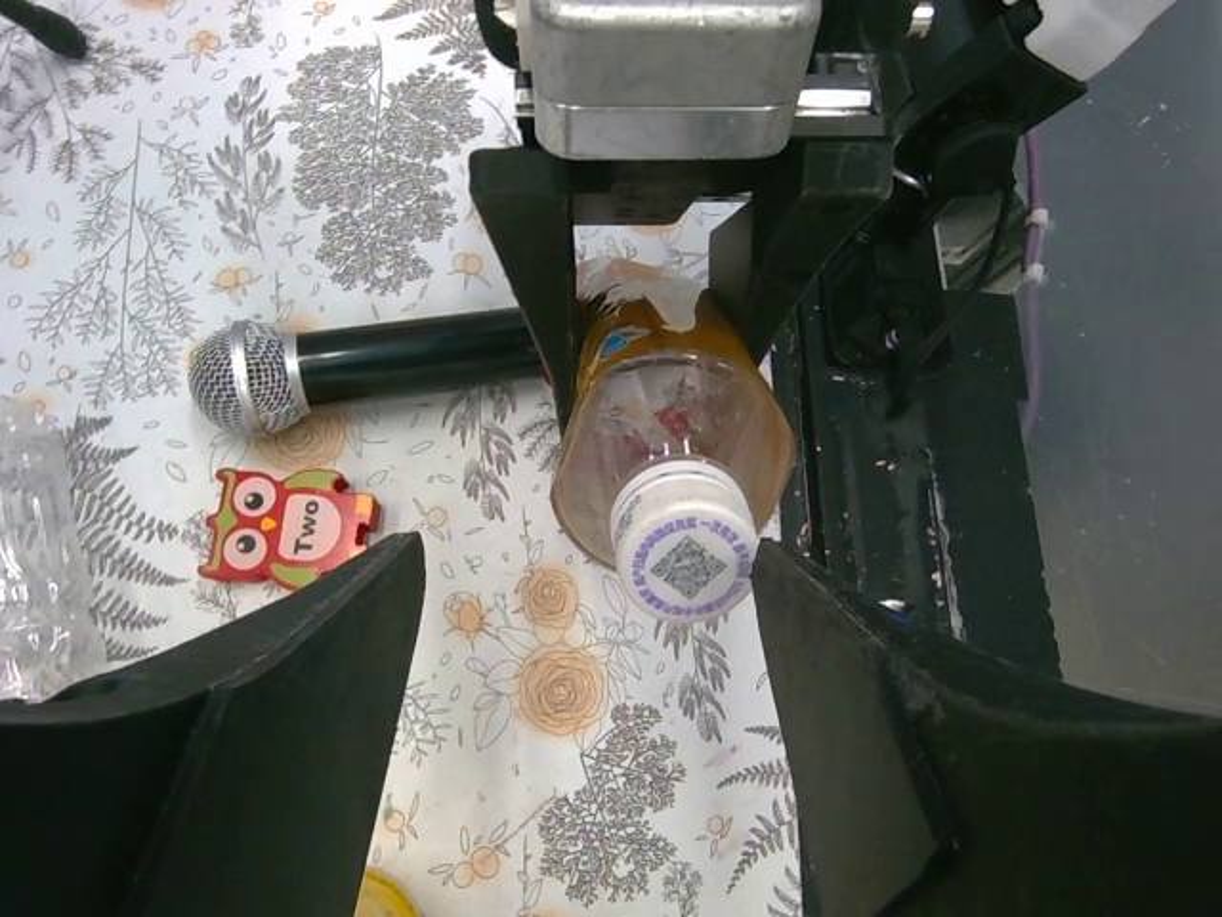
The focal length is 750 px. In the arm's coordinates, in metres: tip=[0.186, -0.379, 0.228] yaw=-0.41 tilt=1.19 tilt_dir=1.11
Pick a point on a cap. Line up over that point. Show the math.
Cap: at (684, 535)
Going straight down, the gripper lands at: (538, 640)
Error right in the picture ≈ 0.018 m
Error up in the picture ≈ 0.004 m
Picture right, in the arm's axes = (cos(yaw), sin(yaw)) = (cos(-0.41), sin(-0.41)) = (0.917, -0.399)
Picture up, in the arm's axes = (-sin(yaw), cos(yaw)) = (0.399, 0.917)
Move = error right · picture right + error up · picture up = 0.018 · (0.917, -0.399) + 0.004 · (0.399, 0.917) = (0.018, -0.004) m
New position = tip + move = (0.186, -0.379) + (0.018, -0.004) = (0.204, -0.383) m
Length of the move = √(0.018² + (-0.004)²) = 0.018 m
Lined up before moving (within 0.02 m)? 0.018 < 0.02, so yes
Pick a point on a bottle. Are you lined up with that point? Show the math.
Bottle: at (676, 449)
Going straight down, the gripper lands at: (538, 640)
Error right in the picture ≈ 0.021 m
Error up in the picture ≈ 0.028 m
Picture right, in the arm's axes = (cos(yaw), sin(yaw)) = (cos(-0.41), sin(-0.41)) = (0.917, -0.399)
Picture up, in the arm's axes = (-sin(yaw), cos(yaw)) = (0.399, 0.917)
Move = error right · picture right + error up · picture up = 0.021 · (0.917, -0.399) + 0.028 · (0.399, 0.917) = (0.030, 0.017) m
New position = tip + move = (0.186, -0.379) + (0.030, 0.017) = (0.216, -0.362) m
Length of the move = √(0.030² + 0.017²) = 0.034 m
Lined up (within 0.02 m)? 0.034 ≥ 0.02, so no
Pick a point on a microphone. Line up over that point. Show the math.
Microphone: at (256, 377)
Going straight down, the gripper lands at: (538, 640)
Error right in the picture ≈ -0.123 m
Error up in the picture ≈ 0.100 m
Picture right, in the arm's axes = (cos(yaw), sin(yaw)) = (cos(-0.41), sin(-0.41)) = (0.917, -0.399)
Picture up, in the arm's axes = (-sin(yaw), cos(yaw)) = (0.399, 0.917)
Move = error right · picture right + error up · picture up = -0.123 · (0.917, -0.399) + 0.100 · (0.399, 0.917) = (-0.073, 0.141) m
New position = tip + move = (0.186, -0.379) + (-0.073, 0.141) = (0.113, -0.238) m
Length of the move = √((-0.073)² + 0.141²) = 0.159 m
Lined up before moving (within 0.02 m)? 0.159 ≥ 0.02, so no
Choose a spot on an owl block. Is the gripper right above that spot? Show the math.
Owl block: at (291, 530)
Going straight down, the gripper lands at: (538, 640)
Error right in the picture ≈ -0.110 m
Error up in the picture ≈ 0.043 m
Picture right, in the arm's axes = (cos(yaw), sin(yaw)) = (cos(-0.41), sin(-0.41)) = (0.917, -0.399)
Picture up, in the arm's axes = (-sin(yaw), cos(yaw)) = (0.399, 0.917)
Move = error right · picture right + error up · picture up = -0.110 · (0.917, -0.399) + 0.043 · (0.399, 0.917) = (-0.084, 0.083) m
New position = tip + move = (0.186, -0.379) + (-0.084, 0.083) = (0.102, -0.296) m
Length of the move = √((-0.084)² + 0.083²) = 0.118 m
Lined up (within 0.02 m)? 0.118 ≥ 0.02, so no
